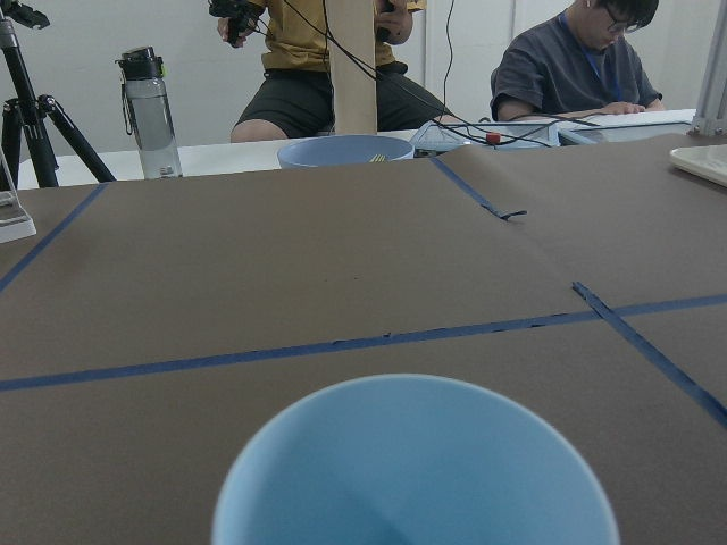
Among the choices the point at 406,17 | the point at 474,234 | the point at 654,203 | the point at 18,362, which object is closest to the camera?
the point at 18,362

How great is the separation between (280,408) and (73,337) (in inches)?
6.12

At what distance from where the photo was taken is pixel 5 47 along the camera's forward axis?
683mm

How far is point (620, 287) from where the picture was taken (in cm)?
35.2

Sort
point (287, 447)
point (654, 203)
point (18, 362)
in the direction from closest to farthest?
point (287, 447), point (18, 362), point (654, 203)

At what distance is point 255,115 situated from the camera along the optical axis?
4.560ft

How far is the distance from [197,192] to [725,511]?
534mm

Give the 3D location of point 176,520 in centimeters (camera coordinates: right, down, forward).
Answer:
(-7.2, 9.5, 20.3)

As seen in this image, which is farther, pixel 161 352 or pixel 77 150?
pixel 77 150

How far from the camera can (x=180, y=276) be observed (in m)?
0.397

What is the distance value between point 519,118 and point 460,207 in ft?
3.258

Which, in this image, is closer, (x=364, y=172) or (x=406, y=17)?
(x=364, y=172)

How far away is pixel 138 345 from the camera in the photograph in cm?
31.5

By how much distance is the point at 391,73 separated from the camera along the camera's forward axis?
1.598 metres

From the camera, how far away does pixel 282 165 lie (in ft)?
2.391

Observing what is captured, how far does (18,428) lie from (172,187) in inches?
15.62

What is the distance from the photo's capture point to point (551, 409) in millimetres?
250

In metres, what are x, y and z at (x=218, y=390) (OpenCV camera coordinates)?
(-0.075, 0.059, 0.274)

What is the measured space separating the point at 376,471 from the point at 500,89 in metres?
1.596

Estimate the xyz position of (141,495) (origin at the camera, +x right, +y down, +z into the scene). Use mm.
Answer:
(-91, 90, 215)

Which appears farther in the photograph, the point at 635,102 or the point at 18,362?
the point at 635,102

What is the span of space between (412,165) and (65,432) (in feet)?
1.617

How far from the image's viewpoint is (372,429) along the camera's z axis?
0.163m
